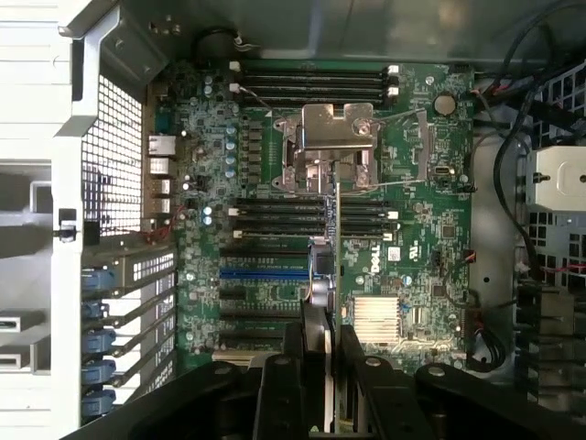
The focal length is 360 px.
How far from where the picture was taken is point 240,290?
13.69 inches

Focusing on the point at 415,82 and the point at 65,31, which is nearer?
the point at 65,31

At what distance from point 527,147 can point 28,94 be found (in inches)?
19.91

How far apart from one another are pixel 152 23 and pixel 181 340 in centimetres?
27.6

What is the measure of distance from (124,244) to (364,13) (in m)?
0.253

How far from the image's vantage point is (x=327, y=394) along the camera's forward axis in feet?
0.413

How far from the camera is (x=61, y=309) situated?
199 mm

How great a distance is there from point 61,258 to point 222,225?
0.162m

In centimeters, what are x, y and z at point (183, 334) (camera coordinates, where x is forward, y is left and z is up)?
(35.3, 10.7, -10.8)

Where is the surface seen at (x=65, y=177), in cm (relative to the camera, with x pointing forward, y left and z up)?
(19.8, 12.5, 2.6)

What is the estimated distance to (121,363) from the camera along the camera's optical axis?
0.799 ft

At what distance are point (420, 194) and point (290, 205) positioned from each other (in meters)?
0.125

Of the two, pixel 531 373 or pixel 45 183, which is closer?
pixel 531 373

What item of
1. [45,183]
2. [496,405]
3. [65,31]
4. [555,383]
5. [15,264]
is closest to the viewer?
[496,405]

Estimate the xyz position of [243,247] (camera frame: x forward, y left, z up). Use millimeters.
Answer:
(346, 47, -22)

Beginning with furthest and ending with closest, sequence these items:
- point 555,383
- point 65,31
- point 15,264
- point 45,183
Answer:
point 15,264, point 45,183, point 555,383, point 65,31

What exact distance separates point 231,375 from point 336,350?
46 mm

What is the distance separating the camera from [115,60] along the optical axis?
0.788ft

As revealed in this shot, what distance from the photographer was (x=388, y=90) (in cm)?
32.7

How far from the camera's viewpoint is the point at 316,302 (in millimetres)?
149

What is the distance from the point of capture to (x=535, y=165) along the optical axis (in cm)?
26.5

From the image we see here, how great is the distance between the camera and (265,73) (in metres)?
0.341

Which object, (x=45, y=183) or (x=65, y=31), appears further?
(x=45, y=183)
